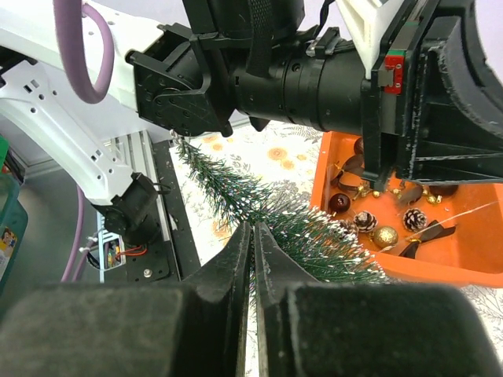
Prompt: Would nudging the camera leftward bring the dark red ball located at [339, 203] closer to the middle of the view?
Response: no

Prompt: If the pine cone were shoved to the left across the picture, would it head toward the edge or the middle?
Response: the middle

